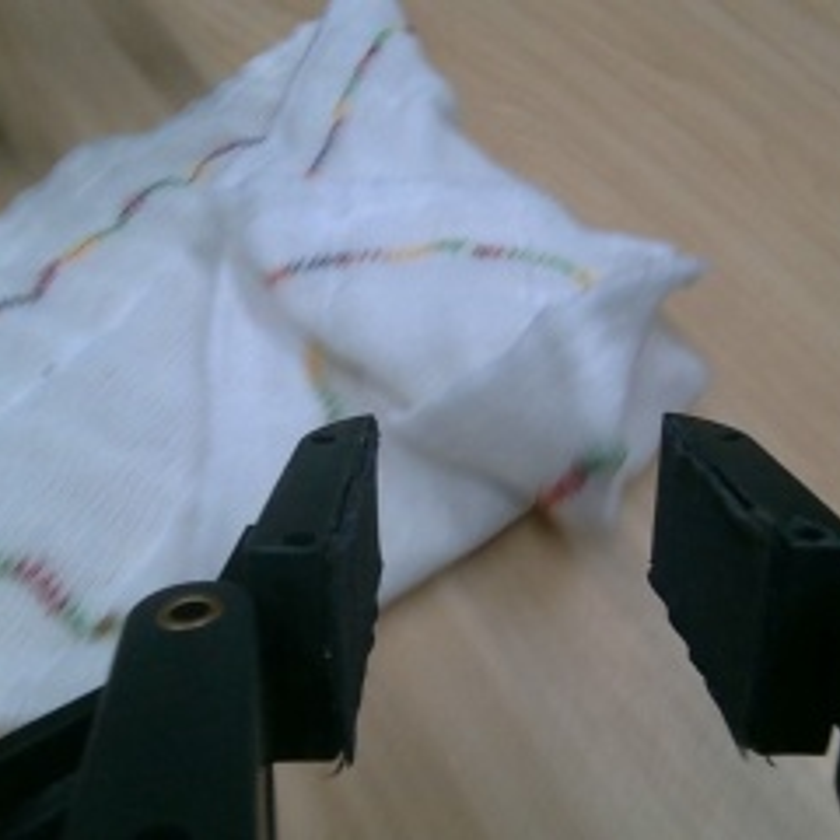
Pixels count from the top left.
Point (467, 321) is 3 cm above the table.
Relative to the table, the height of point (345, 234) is 3 cm.
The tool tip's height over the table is 6 cm.
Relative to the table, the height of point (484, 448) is 2 cm.
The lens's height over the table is 16 cm.
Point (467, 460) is 2 cm above the table.
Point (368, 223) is 3 cm above the table.
